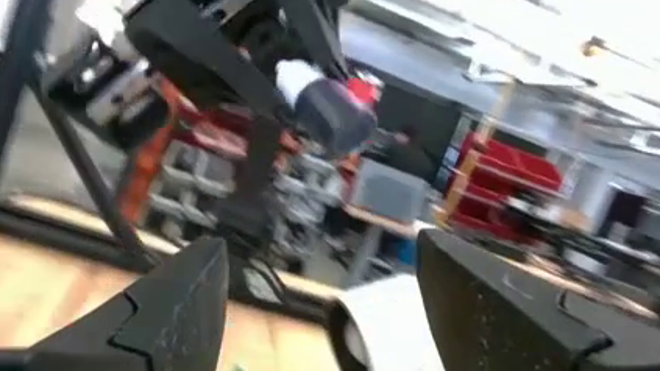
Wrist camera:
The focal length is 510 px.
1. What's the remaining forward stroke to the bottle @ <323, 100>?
Still 6.1 cm.
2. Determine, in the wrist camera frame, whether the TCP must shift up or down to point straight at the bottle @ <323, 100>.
The answer is up.
